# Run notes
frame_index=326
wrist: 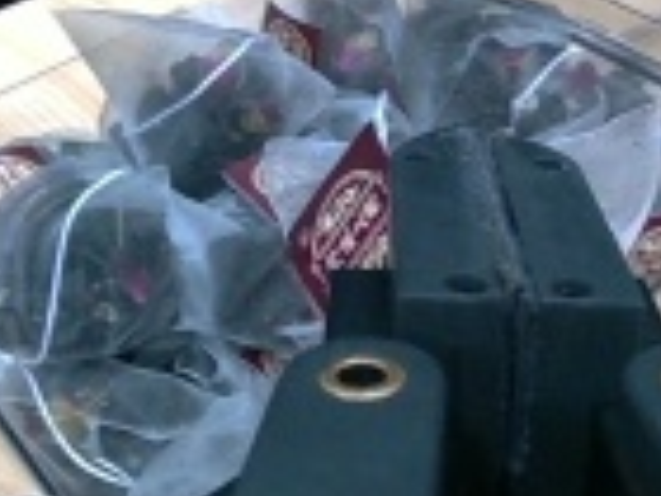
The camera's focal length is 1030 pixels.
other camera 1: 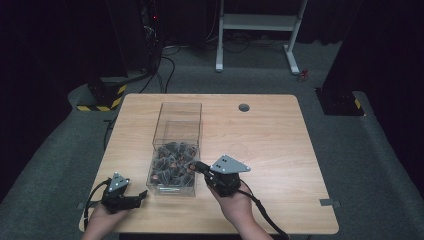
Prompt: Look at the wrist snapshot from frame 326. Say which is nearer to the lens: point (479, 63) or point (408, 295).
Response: point (408, 295)

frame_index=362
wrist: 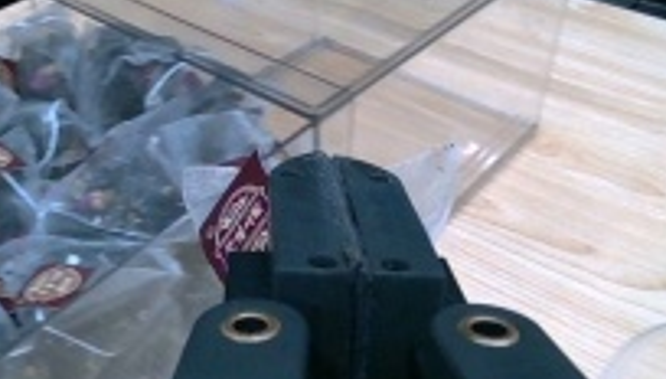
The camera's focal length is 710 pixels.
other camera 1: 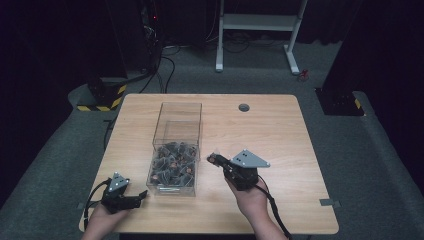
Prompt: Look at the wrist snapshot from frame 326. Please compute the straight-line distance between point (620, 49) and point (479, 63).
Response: 3.1 cm

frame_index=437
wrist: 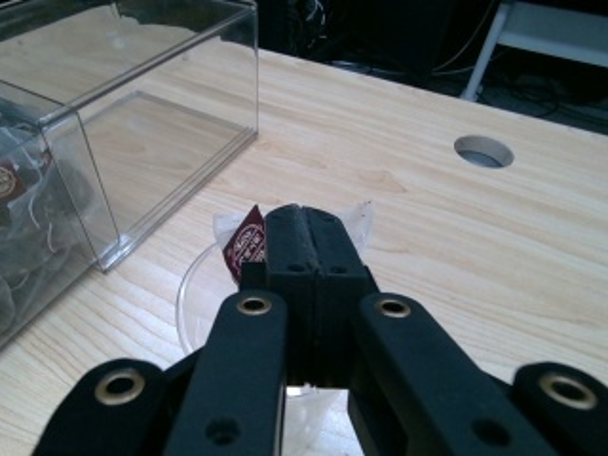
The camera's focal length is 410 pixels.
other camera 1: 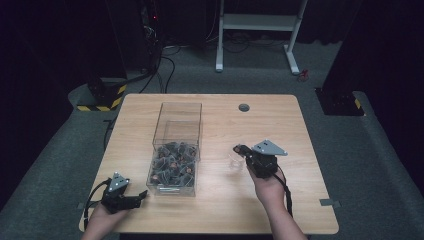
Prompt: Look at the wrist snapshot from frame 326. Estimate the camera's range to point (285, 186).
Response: 20.4 cm

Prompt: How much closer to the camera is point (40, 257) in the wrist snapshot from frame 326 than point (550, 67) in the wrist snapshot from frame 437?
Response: 182.3 cm

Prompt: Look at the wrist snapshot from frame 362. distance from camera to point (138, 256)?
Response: 19.4 cm

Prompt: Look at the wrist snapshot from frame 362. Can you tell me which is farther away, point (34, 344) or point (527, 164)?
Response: point (527, 164)

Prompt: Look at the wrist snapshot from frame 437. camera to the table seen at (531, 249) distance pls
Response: 29.7 cm

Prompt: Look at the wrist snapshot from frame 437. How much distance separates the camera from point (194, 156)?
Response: 29.5 cm

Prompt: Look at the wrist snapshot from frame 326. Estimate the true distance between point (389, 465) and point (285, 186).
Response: 14.0 cm

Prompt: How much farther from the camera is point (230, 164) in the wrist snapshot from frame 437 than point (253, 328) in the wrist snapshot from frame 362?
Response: 26.4 cm

